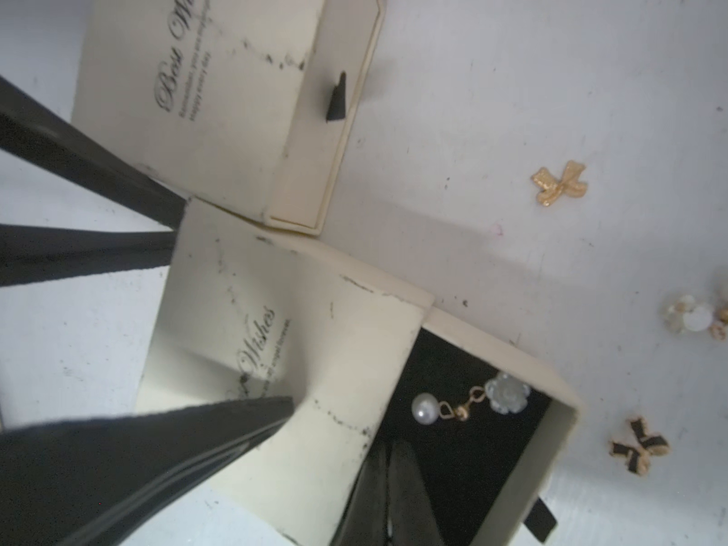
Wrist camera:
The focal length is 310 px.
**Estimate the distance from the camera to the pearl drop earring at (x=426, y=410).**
Around 110 millimetres.

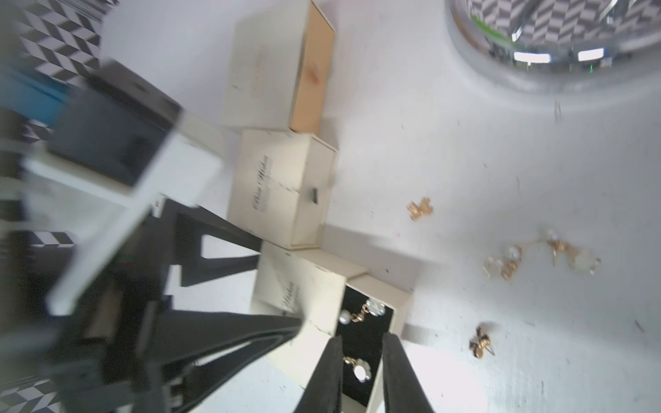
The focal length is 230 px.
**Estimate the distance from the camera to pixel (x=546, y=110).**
Around 127 millimetres.

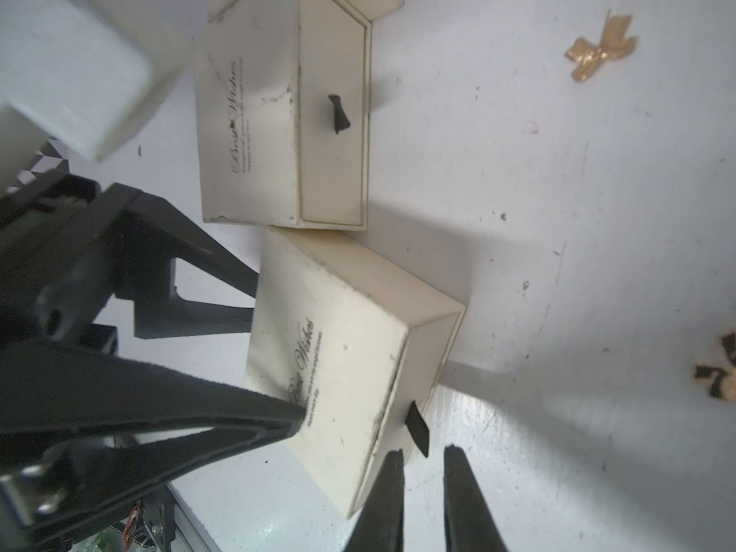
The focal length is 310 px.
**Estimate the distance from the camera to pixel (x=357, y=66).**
Around 127 millimetres.

